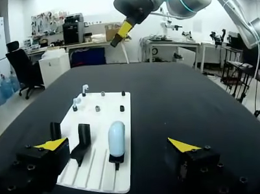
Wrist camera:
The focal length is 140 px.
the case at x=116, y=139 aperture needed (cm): 2.2
